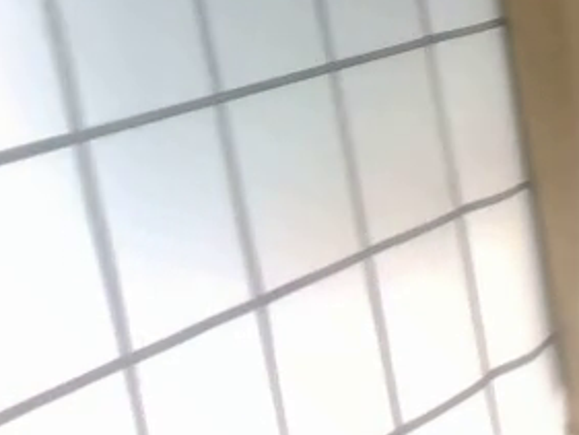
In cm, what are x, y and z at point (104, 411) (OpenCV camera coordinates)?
(-3.8, 4.0, 26.0)

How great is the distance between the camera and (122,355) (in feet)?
0.863

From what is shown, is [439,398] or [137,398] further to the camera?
[439,398]

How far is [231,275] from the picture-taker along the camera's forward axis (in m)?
0.285

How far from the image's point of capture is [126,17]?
0.872 ft

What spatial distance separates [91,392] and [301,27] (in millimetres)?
106

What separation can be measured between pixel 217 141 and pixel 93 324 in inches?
2.06

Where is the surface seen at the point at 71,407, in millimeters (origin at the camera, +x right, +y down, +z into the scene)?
(-44, 38, 254)

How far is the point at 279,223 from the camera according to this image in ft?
0.975

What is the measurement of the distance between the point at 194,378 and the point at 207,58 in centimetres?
7.2

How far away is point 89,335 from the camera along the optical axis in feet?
0.846

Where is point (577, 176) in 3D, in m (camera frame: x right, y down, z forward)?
(0.083, -0.012, 0.362)

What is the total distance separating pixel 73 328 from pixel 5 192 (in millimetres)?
32

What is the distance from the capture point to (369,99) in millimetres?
325

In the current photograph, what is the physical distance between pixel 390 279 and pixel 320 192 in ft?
0.109

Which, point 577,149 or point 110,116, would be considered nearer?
point 110,116

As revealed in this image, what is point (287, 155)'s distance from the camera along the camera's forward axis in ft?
0.985

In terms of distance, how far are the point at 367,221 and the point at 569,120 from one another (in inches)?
3.06

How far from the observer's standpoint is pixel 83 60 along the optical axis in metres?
0.258

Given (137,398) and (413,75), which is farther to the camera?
(413,75)

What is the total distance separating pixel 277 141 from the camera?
0.977ft
